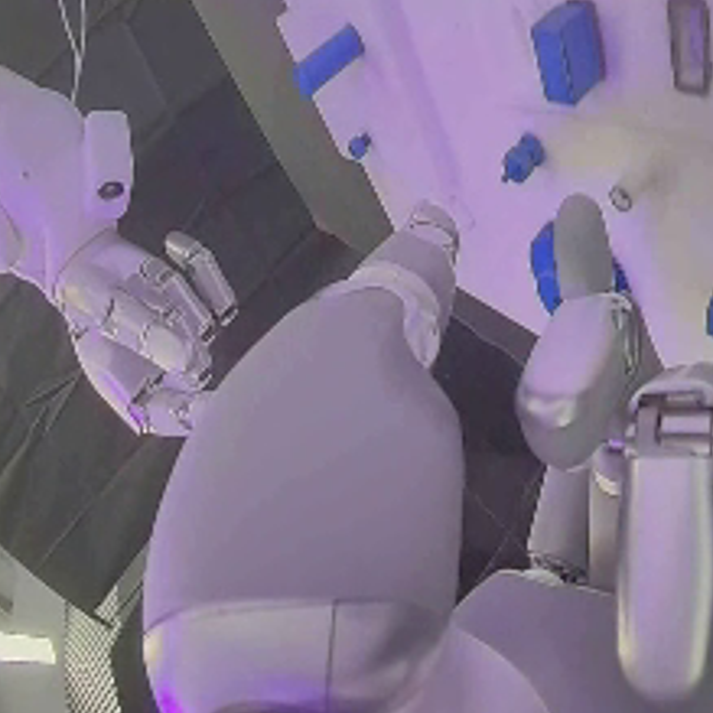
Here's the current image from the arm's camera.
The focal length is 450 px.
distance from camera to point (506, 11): 0.134 metres.
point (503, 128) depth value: 0.186 metres.
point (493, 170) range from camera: 0.214 metres.
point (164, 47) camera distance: 0.934 metres.
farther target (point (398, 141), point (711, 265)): Point (398, 141).
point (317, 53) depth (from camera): 0.218 metres.
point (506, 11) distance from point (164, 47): 1.062 metres.
